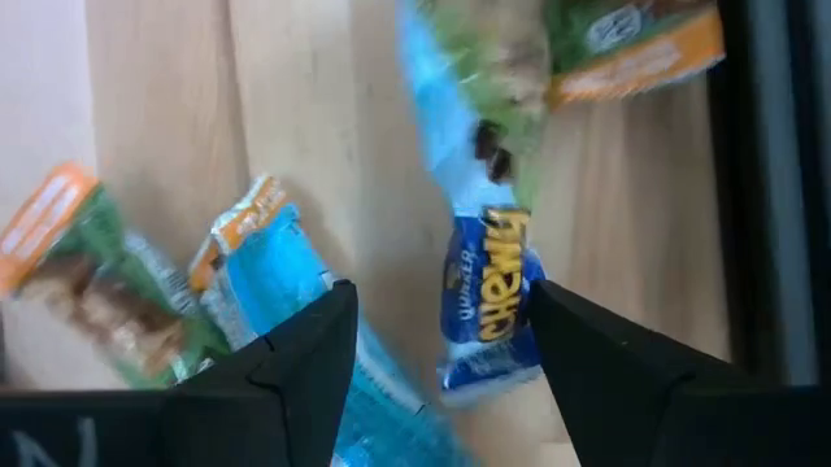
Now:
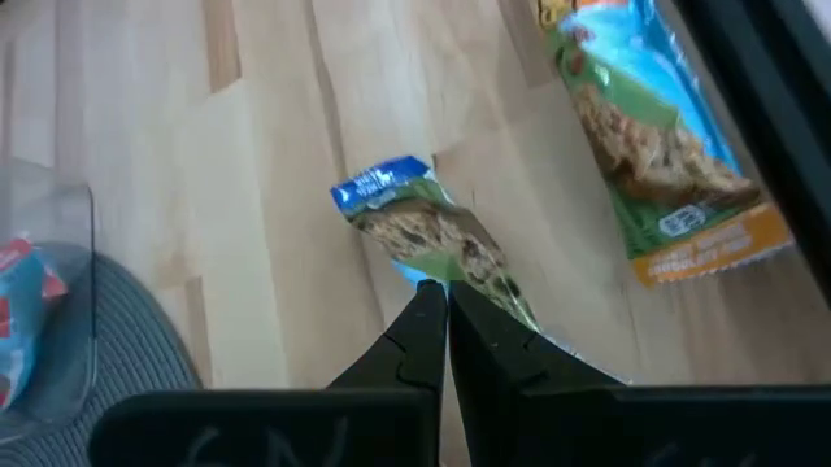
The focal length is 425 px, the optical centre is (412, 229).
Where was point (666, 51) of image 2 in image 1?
out of view
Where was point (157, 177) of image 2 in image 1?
out of view
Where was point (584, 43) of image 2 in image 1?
out of view
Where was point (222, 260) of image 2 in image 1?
out of view
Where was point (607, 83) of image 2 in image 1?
out of view
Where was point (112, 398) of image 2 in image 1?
out of view
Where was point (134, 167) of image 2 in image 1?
out of view
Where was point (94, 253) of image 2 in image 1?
out of view
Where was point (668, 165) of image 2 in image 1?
out of view
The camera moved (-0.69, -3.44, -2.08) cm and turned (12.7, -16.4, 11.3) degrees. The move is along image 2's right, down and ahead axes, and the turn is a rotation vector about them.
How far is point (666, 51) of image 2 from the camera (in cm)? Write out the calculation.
In image 1: out of view, so can't triangulate
Depth ≈ 12.1 cm
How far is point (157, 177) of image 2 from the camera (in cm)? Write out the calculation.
In image 1: out of view, so can't triangulate
Depth ≈ 23.4 cm
